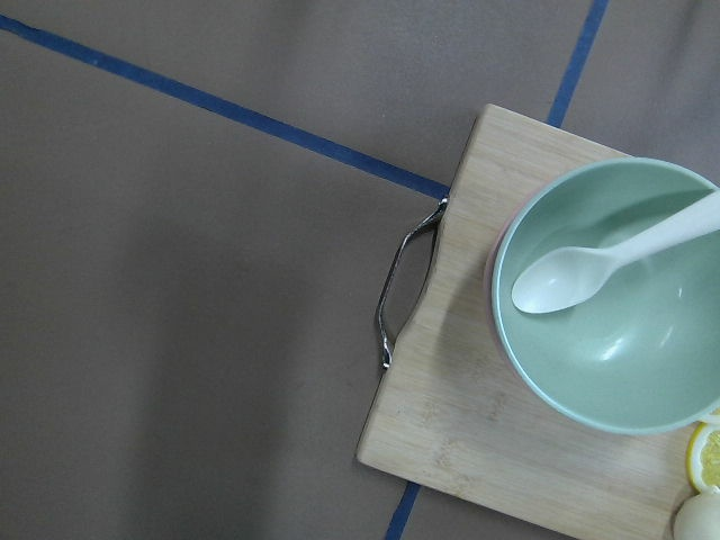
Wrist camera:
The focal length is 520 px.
Tell me the distance between the spot at pixel 520,133 and the spot at pixel 182,297. Report lengths in centimeters. Just the number.
Answer:
23.5
From where this photo was taken, how far away is the spot at pixel 126,369 in centimeters? Just the number.
Answer:
33.0
Looking at this photo, what's the depth of the spot at pixel 520,133 in centimeters? Just the number.
Answer:
32.1
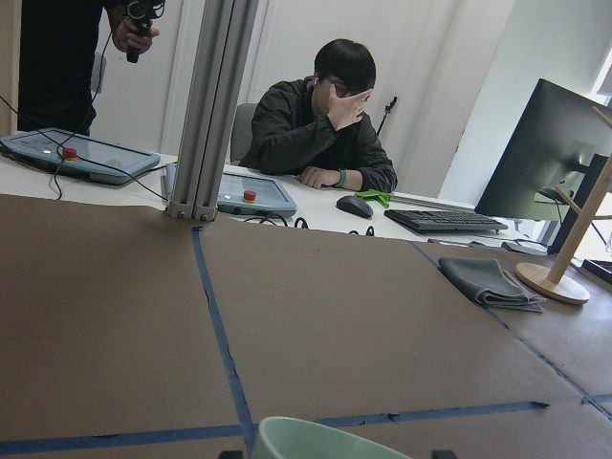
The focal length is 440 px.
Tell me the distance between the spot at pixel 341,247 and the spot at pixel 203,233. Report lengths in centimeters. Just the number.
Answer:
22.1
From where this photo was taken, how far away is the spot at pixel 418,142 in centimeters? Just the number.
Answer:
254.0
Looking at this photo, what's the depth of the spot at pixel 205,270 in centimeters? Just the number.
Answer:
52.7
